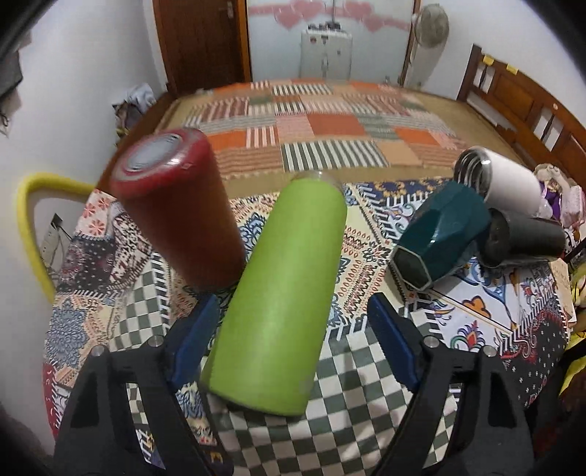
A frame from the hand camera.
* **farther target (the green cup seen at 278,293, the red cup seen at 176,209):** The green cup
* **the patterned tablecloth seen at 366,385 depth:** 13.3 cm
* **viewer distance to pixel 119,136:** 115.2 cm
